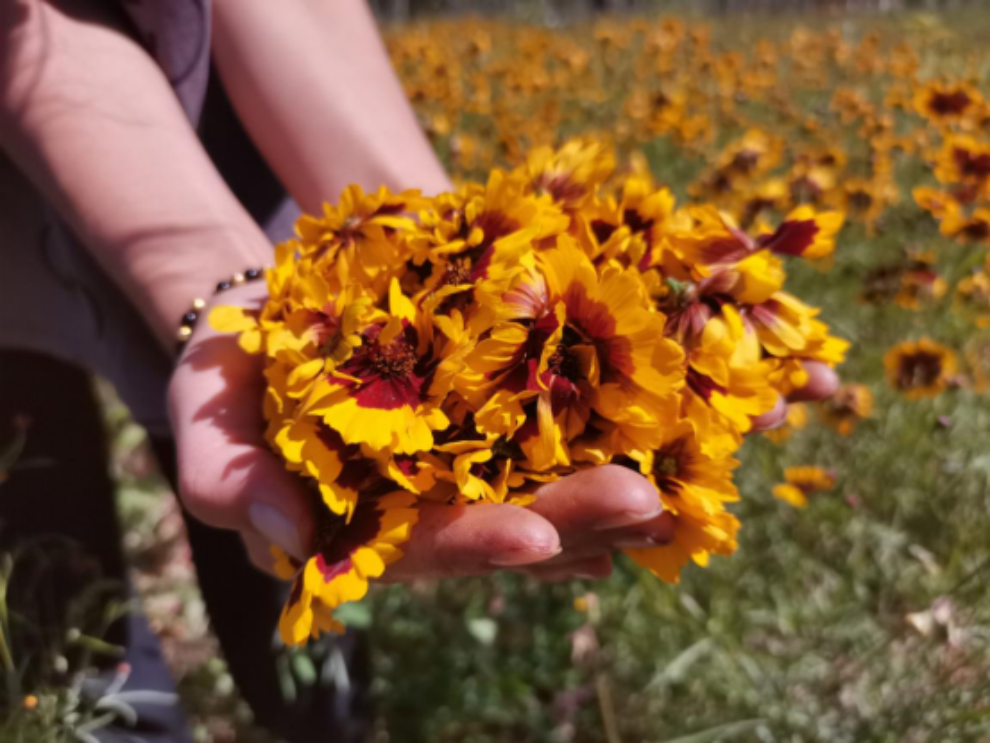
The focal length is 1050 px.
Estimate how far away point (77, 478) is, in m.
0.47
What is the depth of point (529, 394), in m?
0.26
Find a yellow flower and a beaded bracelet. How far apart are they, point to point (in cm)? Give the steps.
Yellow flower: pixel (394, 382), depth ≈ 27.3 cm
Beaded bracelet: pixel (201, 303), depth ≈ 35.3 cm
Offset in the image plane ≈ 7.7 cm
Depth offset = 35.3 - 27.3 = 8.0 cm
Total distance = sqrt(offset in the image plane^2 + depth offset^2) = sqrt(7.7^2 + 8.0^2) = 11.1 cm
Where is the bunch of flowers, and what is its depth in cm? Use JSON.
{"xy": [523, 357], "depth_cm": 26.7}
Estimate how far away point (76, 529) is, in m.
0.47
